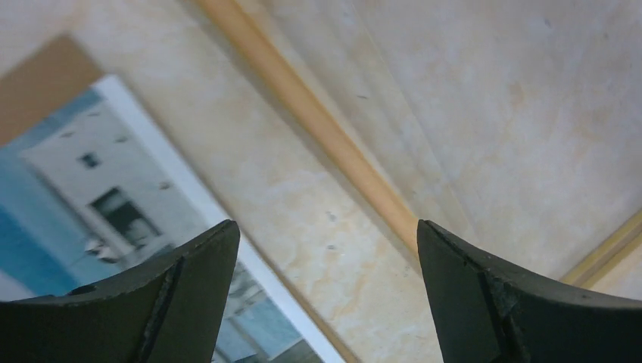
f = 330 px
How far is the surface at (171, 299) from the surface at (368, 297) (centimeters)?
About 21.0 centimeters
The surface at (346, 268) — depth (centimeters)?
About 26.1 centimeters
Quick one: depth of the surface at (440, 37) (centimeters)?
About 23.6 centimeters
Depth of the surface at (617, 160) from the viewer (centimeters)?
About 28.7 centimeters
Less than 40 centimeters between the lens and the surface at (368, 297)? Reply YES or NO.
YES
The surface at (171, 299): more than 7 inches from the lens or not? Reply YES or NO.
NO
